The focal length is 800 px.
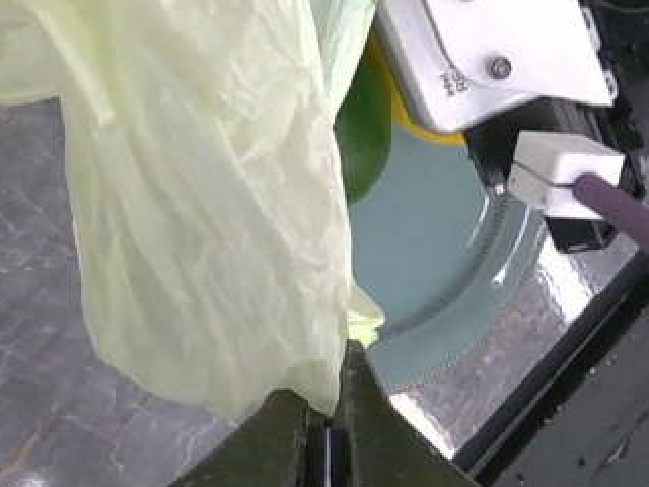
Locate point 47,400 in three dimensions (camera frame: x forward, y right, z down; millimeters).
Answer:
(328, -114, 65)

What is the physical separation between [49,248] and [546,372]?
0.983 feet

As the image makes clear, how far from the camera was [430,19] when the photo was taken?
0.623 feet

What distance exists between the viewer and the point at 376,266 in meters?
0.389

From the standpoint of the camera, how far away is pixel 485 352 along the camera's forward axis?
44.3 cm

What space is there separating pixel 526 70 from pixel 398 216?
198 mm

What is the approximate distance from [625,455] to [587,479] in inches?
1.40

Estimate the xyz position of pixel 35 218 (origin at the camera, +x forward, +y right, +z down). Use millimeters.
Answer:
(314, -114, -10)

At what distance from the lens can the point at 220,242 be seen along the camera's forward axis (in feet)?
0.411

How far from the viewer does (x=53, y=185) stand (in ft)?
1.036

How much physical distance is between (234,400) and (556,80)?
116 mm

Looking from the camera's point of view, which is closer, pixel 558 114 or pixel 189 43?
pixel 189 43

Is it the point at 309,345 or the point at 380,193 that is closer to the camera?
the point at 309,345

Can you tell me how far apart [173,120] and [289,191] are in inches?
0.90

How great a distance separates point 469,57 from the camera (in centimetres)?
19.1

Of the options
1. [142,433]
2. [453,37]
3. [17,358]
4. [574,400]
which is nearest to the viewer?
[453,37]

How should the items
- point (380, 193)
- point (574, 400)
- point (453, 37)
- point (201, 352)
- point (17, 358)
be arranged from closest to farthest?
1. point (201, 352)
2. point (453, 37)
3. point (17, 358)
4. point (380, 193)
5. point (574, 400)

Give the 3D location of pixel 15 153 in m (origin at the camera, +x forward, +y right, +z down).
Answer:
(0.307, -0.119, -0.035)

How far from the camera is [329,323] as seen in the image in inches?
4.68

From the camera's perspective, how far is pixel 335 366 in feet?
0.394

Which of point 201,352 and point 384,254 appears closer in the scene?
point 201,352

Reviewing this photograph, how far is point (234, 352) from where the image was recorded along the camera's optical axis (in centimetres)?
12.9
